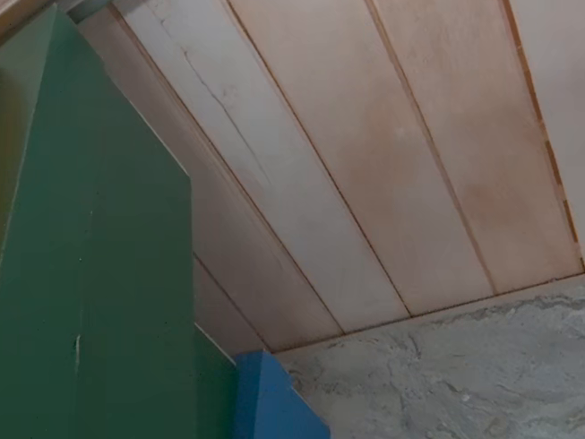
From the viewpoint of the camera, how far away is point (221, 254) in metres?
0.54

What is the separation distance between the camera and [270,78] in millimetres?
424

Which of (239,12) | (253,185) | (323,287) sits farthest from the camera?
(323,287)

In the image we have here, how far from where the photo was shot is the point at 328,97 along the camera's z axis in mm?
434

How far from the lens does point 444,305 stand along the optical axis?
565 millimetres

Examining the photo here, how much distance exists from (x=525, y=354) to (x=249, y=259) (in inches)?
9.03

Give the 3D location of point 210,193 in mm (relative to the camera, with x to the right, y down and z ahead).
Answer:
(-73, -20, 497)

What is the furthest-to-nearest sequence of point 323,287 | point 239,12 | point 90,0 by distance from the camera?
point 323,287 → point 239,12 → point 90,0

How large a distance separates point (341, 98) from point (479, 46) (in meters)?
0.09

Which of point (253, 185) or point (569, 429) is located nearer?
point (569, 429)

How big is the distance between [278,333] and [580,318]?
0.26 metres

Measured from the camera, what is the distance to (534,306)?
1.647 feet

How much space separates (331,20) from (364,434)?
0.989 ft

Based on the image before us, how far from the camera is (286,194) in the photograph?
0.49 m

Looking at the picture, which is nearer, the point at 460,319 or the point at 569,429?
the point at 569,429

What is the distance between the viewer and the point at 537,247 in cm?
51.5

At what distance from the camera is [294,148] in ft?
1.52

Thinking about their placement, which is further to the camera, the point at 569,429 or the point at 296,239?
the point at 296,239

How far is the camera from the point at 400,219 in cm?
50.4

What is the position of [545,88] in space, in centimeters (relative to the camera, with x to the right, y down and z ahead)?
(15.6, -7.7, 42.5)

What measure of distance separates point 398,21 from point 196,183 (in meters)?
0.19

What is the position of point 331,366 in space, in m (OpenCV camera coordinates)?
(0.030, 0.126, 0.556)

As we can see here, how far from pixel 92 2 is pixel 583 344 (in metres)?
0.40
